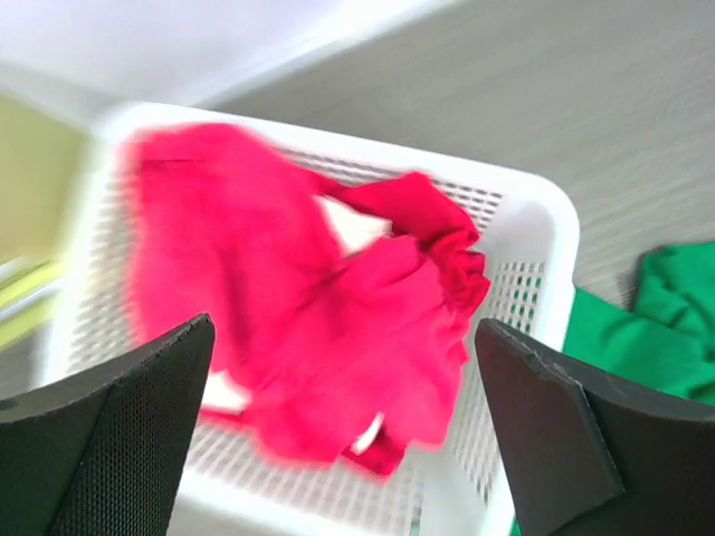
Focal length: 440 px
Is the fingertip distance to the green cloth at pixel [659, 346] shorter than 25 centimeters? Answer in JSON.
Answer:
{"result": false}
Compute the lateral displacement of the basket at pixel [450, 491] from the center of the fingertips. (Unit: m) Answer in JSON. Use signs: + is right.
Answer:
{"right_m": 0.074}
